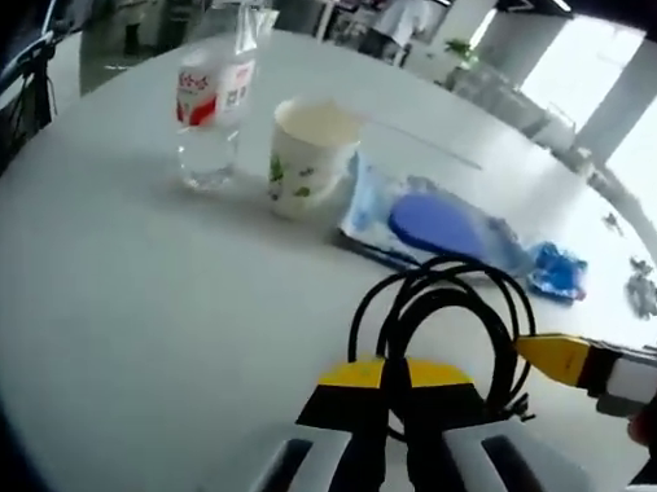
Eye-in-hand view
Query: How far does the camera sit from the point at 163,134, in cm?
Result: 26.4
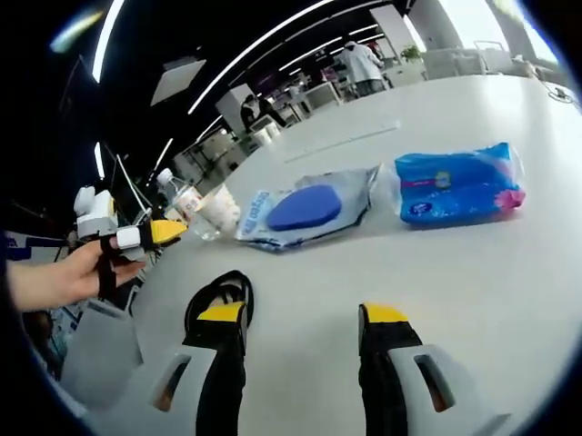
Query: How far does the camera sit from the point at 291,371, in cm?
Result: 11.1
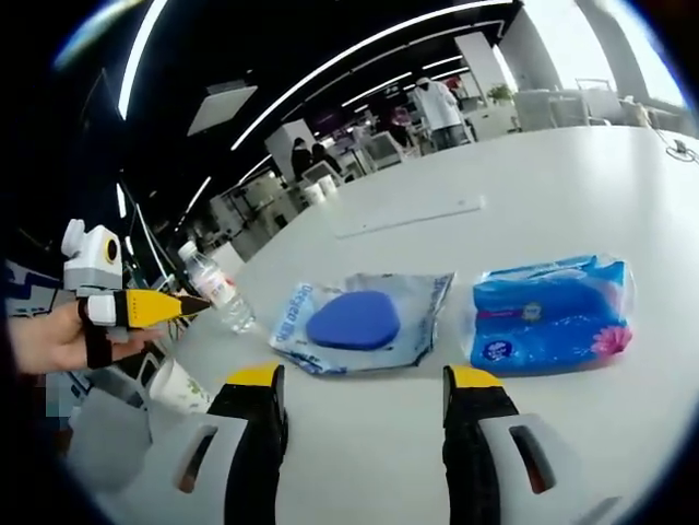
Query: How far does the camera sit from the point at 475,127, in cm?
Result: 217.8
